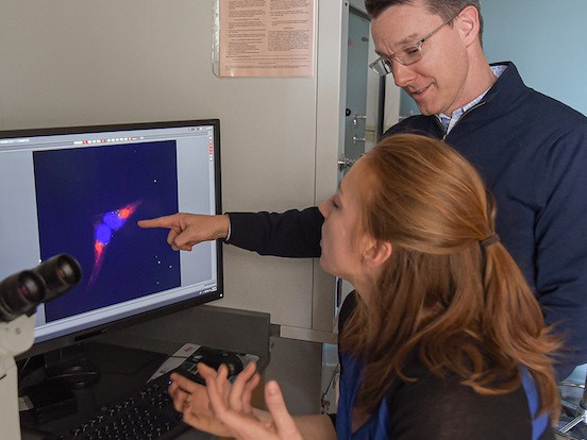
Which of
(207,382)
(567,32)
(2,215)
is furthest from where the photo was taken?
(567,32)

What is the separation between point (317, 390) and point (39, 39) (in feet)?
3.88

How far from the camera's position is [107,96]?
157 centimetres

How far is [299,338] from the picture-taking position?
156 centimetres

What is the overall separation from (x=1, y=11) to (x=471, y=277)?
137 centimetres

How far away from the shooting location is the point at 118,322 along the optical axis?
4.42ft

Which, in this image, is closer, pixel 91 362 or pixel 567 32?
pixel 91 362

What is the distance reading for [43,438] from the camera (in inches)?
43.0

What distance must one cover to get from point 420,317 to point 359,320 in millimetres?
180

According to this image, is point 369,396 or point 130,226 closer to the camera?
point 369,396

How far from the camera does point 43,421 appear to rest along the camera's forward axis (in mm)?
1176

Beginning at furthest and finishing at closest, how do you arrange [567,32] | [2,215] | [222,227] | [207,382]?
[567,32] > [222,227] > [2,215] > [207,382]

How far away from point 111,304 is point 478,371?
0.83 meters

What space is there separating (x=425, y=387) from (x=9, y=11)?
1402mm

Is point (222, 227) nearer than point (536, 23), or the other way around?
point (222, 227)

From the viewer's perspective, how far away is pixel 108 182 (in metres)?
1.29

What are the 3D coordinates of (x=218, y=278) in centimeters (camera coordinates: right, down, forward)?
(-19, 15, 151)

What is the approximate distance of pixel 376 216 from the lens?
3.09 feet

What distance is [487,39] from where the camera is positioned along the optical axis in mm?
2946

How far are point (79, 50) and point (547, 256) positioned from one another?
122cm

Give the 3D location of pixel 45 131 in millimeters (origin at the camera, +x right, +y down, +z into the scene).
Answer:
(-478, -171, 1173)

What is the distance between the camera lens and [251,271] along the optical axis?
1.57m

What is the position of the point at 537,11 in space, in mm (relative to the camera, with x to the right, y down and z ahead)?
(1148, -983, 2829)
